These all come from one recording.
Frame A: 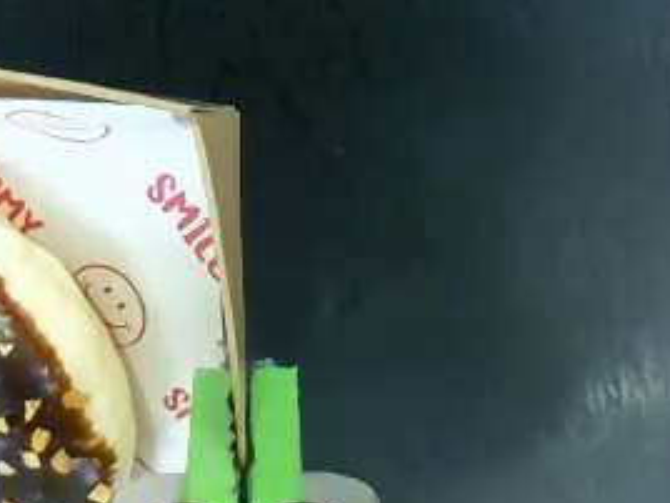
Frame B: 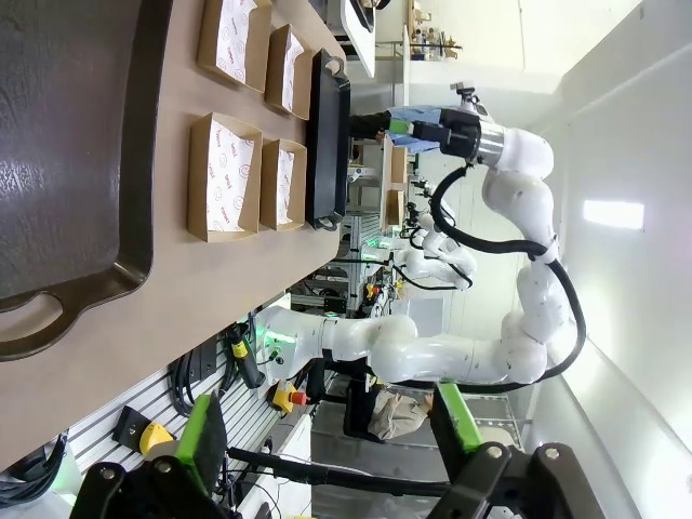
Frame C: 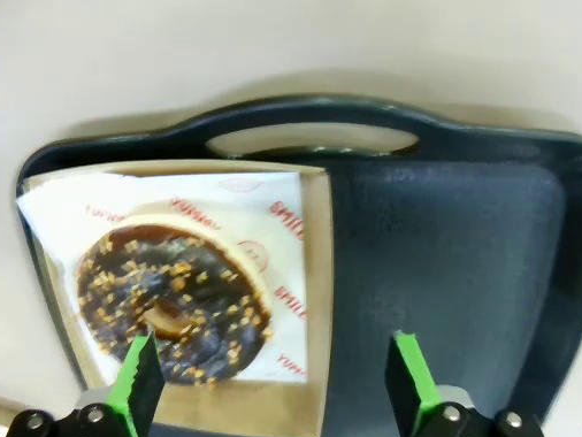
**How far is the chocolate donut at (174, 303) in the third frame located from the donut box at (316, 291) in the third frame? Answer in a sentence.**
Measured point to point, the chocolate donut at (174, 303) in the third frame and the donut box at (316, 291) in the third frame are 6.1 cm apart.

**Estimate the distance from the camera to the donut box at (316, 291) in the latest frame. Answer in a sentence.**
The donut box at (316, 291) in the latest frame lies at roughly 17.5 cm from the camera.

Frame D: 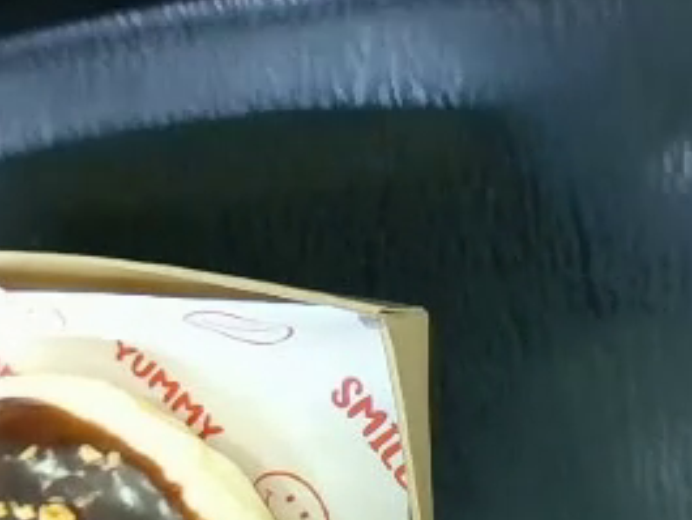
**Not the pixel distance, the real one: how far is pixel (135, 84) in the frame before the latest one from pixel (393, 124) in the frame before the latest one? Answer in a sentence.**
Measured point to point, pixel (135, 84) in the frame before the latest one and pixel (393, 124) in the frame before the latest one are 11.3 cm apart.

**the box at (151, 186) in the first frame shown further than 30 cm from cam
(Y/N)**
N

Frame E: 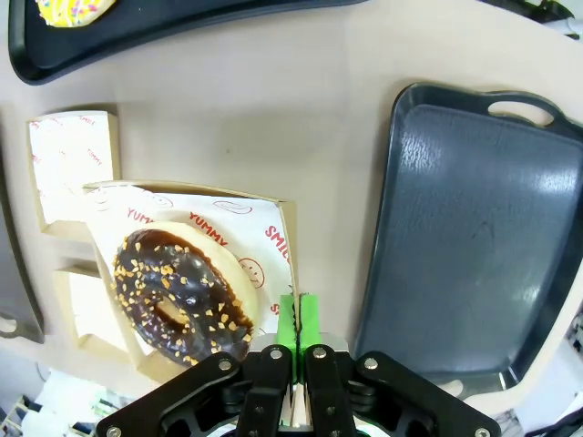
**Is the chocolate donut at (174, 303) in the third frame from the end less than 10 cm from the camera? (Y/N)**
N

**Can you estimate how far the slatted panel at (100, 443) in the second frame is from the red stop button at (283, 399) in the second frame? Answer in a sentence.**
Between the red stop button at (283, 399) in the second frame and the slatted panel at (100, 443) in the second frame, the distance is 66.9 cm.

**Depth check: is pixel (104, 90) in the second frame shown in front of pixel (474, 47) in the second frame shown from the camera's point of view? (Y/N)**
Y

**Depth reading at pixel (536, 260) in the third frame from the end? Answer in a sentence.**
Relative to the camera, pixel (536, 260) in the third frame from the end sits at a depth of 18.7 cm.

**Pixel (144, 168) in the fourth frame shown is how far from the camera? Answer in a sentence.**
The distance between the camera and pixel (144, 168) in the fourth frame shown comes out to 19.9 cm.

